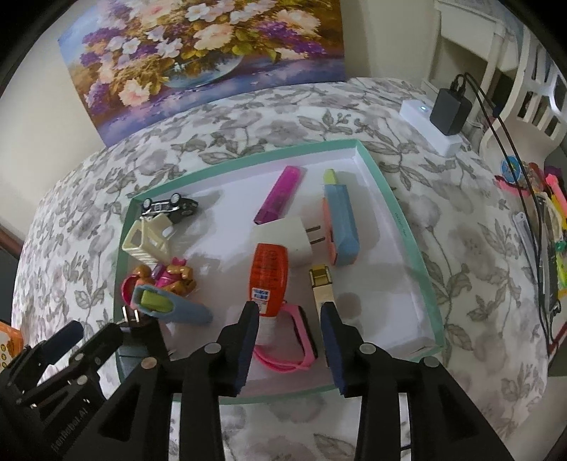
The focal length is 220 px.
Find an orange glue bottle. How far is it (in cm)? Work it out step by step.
Position in the image: (268, 272)
Endpoints: (249, 292), (283, 296)
Apparent size = √((283 − 249)² + (296 − 292)²) = 34 px
Physical size ≈ 2.5 cm
Distance = focal length × physical size ÷ apparent size = 220 × 2.5 ÷ 34 = 16.2 cm
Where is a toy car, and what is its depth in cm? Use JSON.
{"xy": [178, 207], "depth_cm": 20.5}
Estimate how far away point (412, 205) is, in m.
0.214
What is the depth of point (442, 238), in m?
0.195
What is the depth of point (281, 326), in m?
0.177
